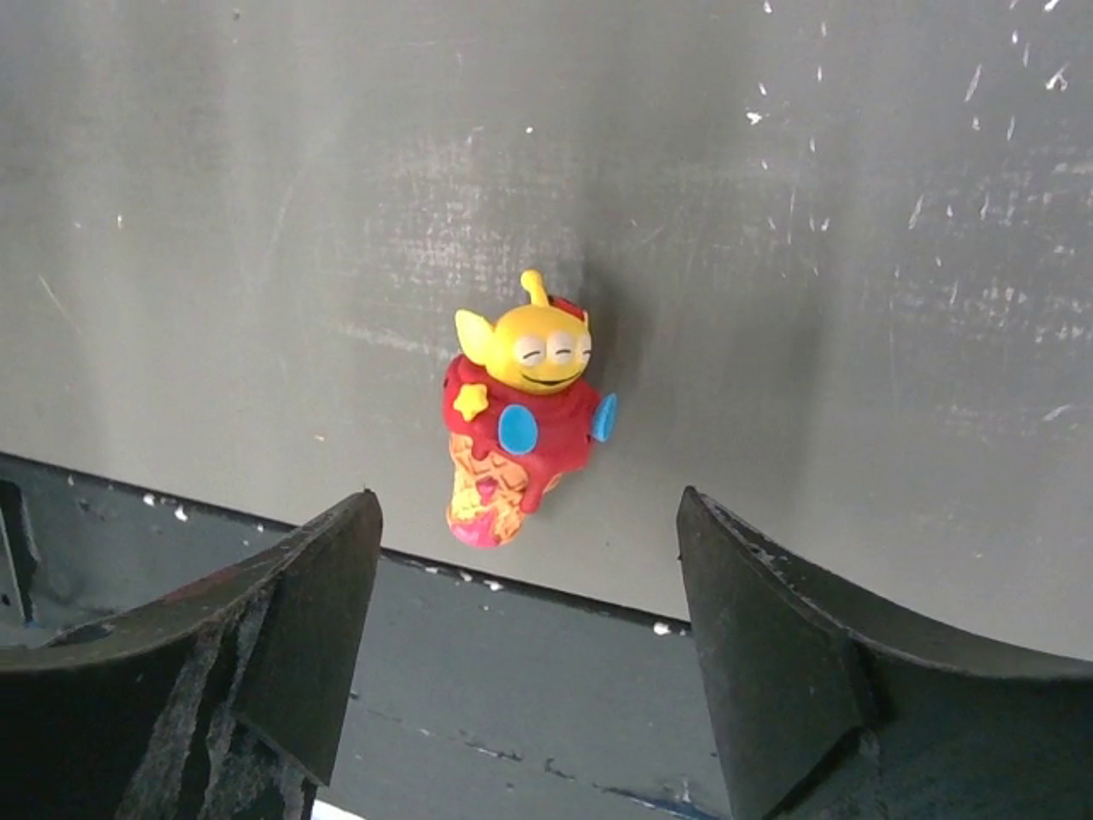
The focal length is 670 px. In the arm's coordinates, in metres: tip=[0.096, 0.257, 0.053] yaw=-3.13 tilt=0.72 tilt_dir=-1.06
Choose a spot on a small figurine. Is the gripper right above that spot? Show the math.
Small figurine: pixel (525, 419)
Where the gripper would land: (553, 485)
Offset right in the picture ≈ -0.002 m
Offset up in the picture ≈ 0.018 m
Picture right, in the arm's axes = (cos(yaw), sin(yaw)) = (cos(-3.13), sin(-3.13)) = (-1.000, -0.012)
Picture up, in the arm's axes = (-sin(yaw), cos(yaw)) = (0.012, -1.000)
Move = offset right × picture right + offset up × picture up = -0.002 × (-1.000, -0.012) + 0.018 × (0.012, -1.000) = (0.002, -0.018) m
Goal = tip + move = (0.096, 0.257) + (0.002, -0.018) = (0.098, 0.239) m
Distance to move = √(0.002² + (-0.018)²) = 0.018 m
Lined up (within 0.02 m)? 0.018 < 0.02, so yes
